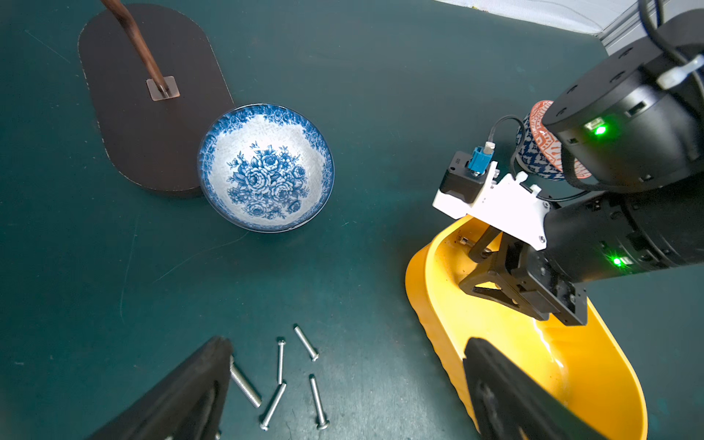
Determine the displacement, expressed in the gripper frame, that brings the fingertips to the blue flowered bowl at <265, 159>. left by 8.8 cm, then up by 1.8 cm, then forward by 19.4 cm
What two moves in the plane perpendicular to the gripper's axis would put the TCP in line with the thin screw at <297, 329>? left by 4.9 cm, then down by 10.8 cm
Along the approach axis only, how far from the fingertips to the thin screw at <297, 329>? 9.9 cm
